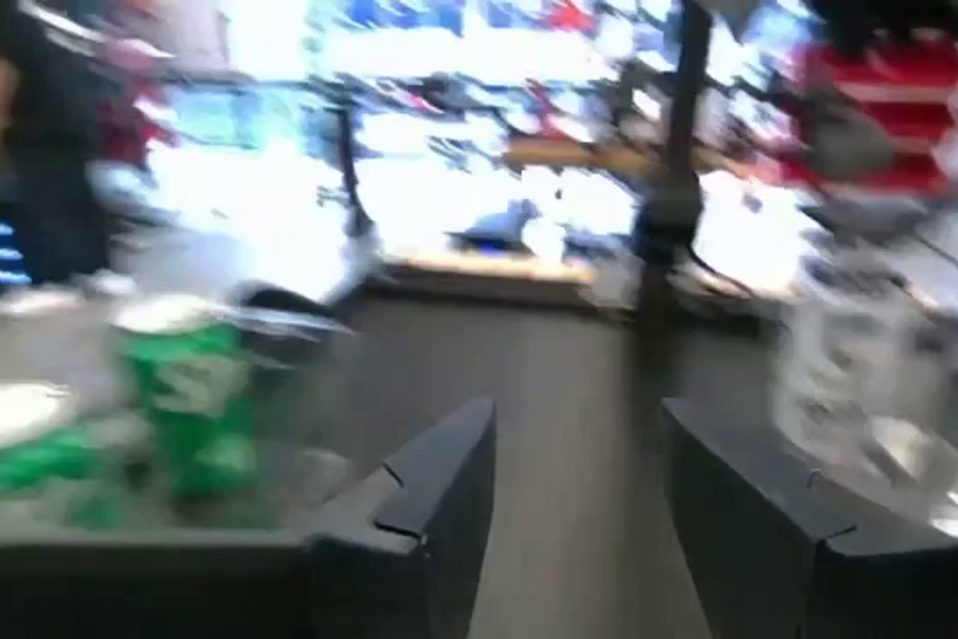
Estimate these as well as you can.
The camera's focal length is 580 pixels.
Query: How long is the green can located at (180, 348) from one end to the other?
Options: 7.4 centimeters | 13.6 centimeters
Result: 13.6 centimeters
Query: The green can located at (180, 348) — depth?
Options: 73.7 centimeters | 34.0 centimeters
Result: 34.0 centimeters
